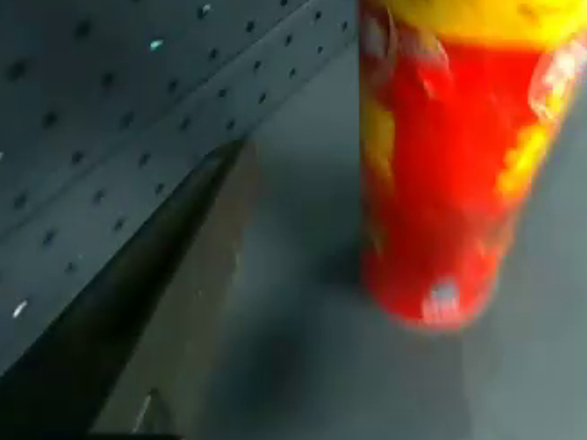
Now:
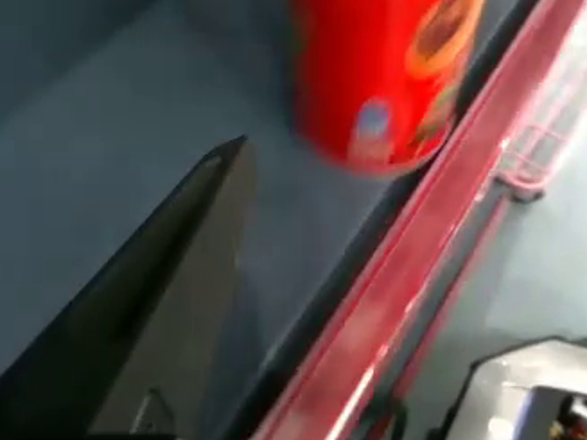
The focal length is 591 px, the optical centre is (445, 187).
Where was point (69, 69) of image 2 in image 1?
[383, 419]
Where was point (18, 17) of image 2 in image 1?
[329, 357]
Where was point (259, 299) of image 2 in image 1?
out of view
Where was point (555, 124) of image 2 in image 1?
out of view
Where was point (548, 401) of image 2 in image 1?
out of view
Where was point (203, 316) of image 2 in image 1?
on the gripper
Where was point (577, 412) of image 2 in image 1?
out of view
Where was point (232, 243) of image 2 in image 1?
on the gripper
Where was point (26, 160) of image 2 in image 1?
out of view
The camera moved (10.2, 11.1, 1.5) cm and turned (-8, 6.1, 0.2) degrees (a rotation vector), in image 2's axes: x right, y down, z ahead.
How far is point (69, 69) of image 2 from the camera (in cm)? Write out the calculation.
Same point in image 1: (383, 419)
Lens distortion: small
With the camera's turn undone = (383, 419) rotated by (8, -6.1, -0.2) degrees = (323, 331)
Disparity in y = 331 - 69 = 262 px
Pixels from centre = 331 - 187 = 144 px
Depth = (focal length · move down - pixels from centre · move ahead) / disparity = (591 · 11.1 - 144 · 1.5) / 262 = (6560.1 - 216) / 262 = 6344.1 / 262 = 24.2 cm
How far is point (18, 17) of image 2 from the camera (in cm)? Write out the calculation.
Same point in image 1: (329, 357)
Lens distortion: small
With the camera's turn undone = (329, 357) rotated by (8, -6.1, -0.2) degrees = (267, 274)
Disparity in y = 274 - 17 = 257 px
Pixels from centre = 274 - 187 = 87 px
Depth = (focal length · move down - pixels from centre · move ahead) / disparity = (591 · 11.1 - 87 · 1.5) / 257 = (6560.1 - 130.5) / 257 = 6429.6 / 257 = 25.0 cm
